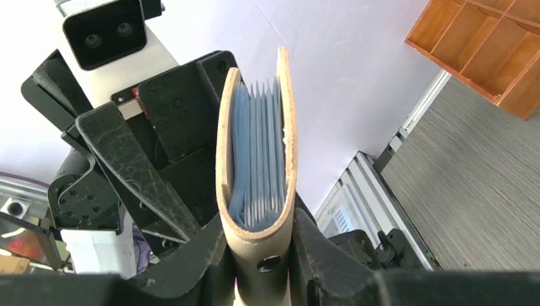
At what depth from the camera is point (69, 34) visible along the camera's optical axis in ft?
0.592

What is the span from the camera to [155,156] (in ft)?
0.667

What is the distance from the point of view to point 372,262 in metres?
0.424

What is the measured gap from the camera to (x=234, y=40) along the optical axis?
595mm

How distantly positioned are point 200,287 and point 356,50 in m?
0.613

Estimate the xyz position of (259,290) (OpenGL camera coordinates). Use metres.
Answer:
(-0.004, -0.046, -0.119)

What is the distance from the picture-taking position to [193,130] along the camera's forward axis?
215 millimetres

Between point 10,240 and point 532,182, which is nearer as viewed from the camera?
point 532,182

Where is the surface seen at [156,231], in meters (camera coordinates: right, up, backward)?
(-0.064, -0.045, -0.204)

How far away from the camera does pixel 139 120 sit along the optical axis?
202 mm

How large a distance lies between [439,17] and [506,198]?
324 millimetres

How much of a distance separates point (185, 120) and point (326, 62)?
0.466 metres

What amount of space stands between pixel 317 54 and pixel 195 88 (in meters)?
0.447

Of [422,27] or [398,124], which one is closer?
[422,27]

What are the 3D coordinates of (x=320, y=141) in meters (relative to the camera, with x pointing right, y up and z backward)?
(0.099, 0.022, -0.716)

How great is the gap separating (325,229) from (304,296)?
68.8 centimetres

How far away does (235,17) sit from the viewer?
0.576 metres

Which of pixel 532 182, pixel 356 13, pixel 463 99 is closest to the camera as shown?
pixel 532 182

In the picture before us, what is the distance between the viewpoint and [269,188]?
10.4cm

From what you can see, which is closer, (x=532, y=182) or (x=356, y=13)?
(x=532, y=182)

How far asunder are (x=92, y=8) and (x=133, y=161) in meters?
0.076

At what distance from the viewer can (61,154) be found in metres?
0.655

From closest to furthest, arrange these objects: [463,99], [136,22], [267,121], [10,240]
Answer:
[267,121] < [136,22] < [463,99] < [10,240]
